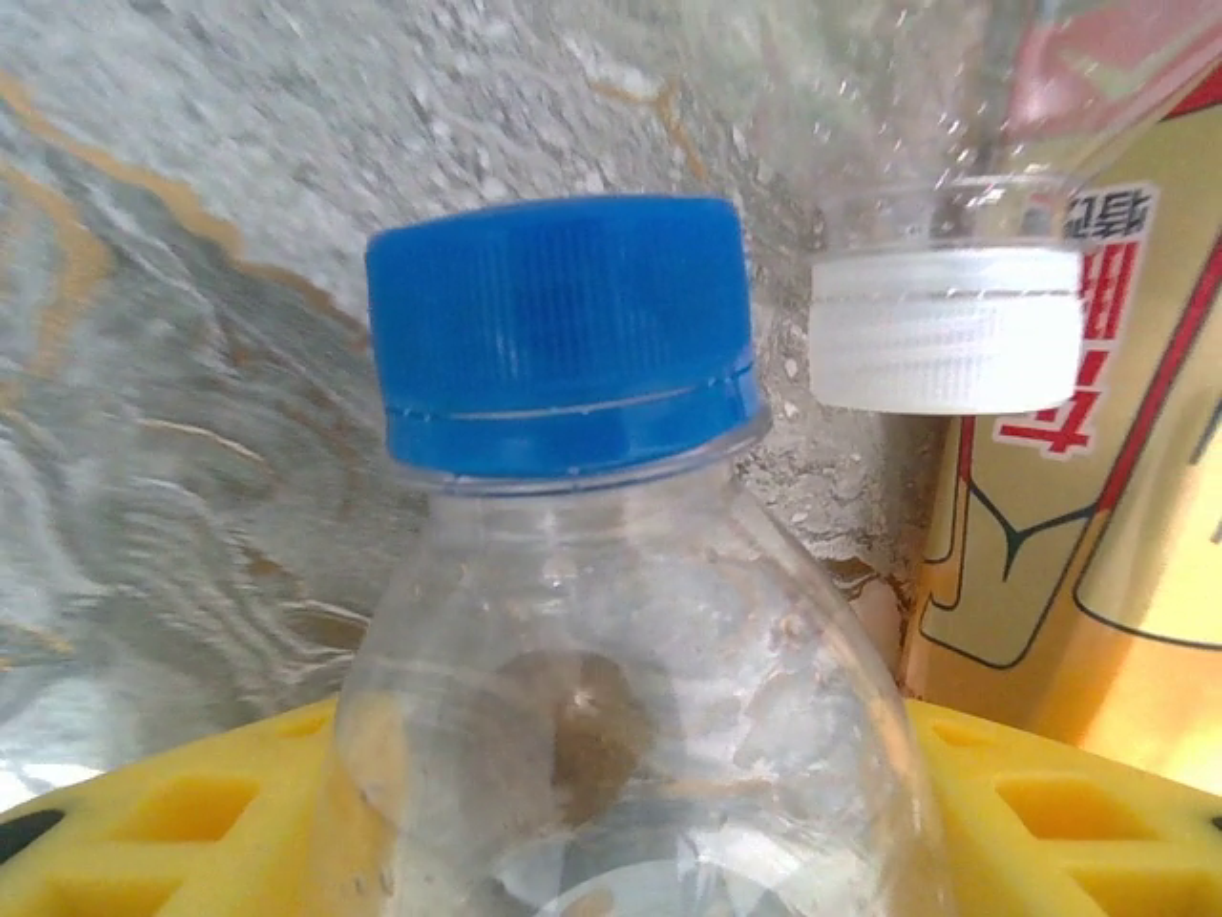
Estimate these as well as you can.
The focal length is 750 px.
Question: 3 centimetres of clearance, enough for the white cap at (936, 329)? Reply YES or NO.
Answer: YES.

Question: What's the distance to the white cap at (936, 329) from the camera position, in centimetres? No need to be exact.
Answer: 8 centimetres.

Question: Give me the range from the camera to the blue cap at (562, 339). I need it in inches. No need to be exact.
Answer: 2 inches.

